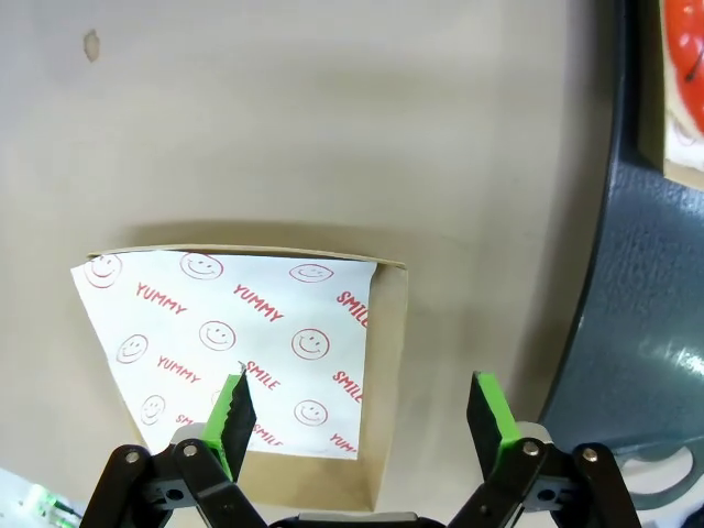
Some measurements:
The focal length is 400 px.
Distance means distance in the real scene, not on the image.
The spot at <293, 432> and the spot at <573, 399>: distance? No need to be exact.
16 cm
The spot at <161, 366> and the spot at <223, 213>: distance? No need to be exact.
8 cm
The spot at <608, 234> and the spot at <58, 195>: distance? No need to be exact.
27 cm
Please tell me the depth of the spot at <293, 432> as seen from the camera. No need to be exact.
21 cm
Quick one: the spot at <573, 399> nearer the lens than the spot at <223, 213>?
No
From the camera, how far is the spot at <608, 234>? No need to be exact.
16 cm
